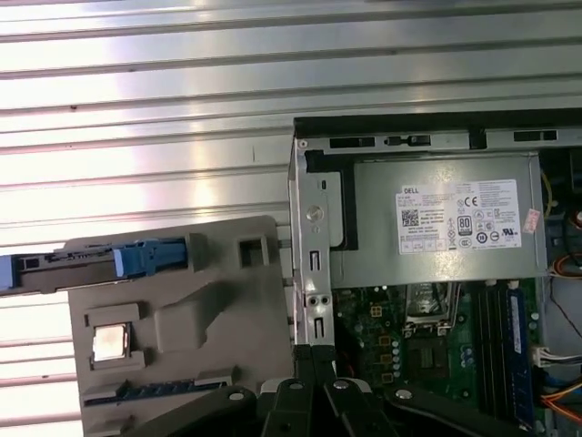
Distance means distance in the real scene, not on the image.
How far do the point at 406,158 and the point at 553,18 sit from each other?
1.116 ft

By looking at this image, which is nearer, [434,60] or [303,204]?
[303,204]

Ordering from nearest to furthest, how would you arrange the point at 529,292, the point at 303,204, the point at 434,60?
the point at 303,204 < the point at 529,292 < the point at 434,60

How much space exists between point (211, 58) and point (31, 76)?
0.194 m

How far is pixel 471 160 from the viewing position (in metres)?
0.223

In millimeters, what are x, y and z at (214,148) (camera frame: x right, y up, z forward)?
(-79, 78, 381)

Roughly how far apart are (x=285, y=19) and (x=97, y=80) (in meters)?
0.213

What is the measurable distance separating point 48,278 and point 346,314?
253 millimetres

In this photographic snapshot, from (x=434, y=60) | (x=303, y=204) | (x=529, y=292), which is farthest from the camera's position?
(x=434, y=60)

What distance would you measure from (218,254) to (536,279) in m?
0.331

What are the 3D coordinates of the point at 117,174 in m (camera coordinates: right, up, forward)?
(-0.180, 0.051, 0.378)

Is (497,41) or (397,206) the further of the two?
(497,41)

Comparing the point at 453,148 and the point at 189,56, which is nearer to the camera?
the point at 453,148

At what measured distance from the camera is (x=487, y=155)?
0.222m

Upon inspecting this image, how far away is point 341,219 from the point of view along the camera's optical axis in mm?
209

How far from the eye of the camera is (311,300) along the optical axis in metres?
0.206

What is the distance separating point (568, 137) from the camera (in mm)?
217

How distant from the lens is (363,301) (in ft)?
1.175

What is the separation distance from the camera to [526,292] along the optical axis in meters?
0.361

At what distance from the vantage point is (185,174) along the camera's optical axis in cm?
38.0

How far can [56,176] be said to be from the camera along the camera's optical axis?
377 mm

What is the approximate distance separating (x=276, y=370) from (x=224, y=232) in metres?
0.151

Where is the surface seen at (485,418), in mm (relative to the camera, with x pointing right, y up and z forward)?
(52, -52, 95)
